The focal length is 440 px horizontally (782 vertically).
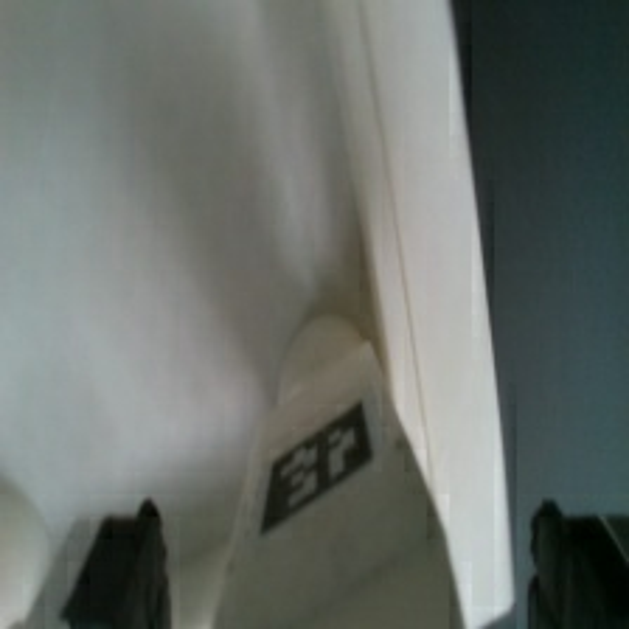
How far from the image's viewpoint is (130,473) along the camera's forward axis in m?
0.15

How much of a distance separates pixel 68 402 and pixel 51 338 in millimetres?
13

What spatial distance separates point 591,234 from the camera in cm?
16.0

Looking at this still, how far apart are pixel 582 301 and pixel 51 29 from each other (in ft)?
0.60

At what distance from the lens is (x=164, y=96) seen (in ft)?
0.45

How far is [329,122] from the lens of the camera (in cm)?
14.0

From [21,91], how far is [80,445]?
0.07m

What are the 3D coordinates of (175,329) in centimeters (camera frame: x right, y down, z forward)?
(-4.8, 0.4, 14.8)

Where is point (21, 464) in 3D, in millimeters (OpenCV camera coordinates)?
(-100, 29, 150)

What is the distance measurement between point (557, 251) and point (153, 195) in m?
0.14

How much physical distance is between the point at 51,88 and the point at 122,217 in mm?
29

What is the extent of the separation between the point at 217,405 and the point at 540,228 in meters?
0.12

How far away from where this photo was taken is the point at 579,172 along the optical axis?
0.16 m

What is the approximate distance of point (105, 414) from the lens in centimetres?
15.0

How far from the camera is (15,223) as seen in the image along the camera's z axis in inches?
5.45

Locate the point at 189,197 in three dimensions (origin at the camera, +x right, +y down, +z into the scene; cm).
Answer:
(-4.1, -2.0, 14.2)

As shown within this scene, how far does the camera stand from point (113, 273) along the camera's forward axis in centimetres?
14.3

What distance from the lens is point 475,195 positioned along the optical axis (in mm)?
154
